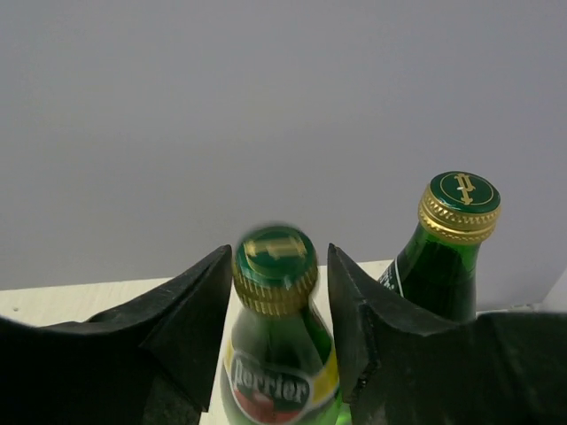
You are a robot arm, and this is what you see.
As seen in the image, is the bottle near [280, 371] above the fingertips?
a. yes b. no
b
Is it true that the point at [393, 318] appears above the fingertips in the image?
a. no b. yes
a
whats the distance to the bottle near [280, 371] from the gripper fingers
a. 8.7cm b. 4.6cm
b
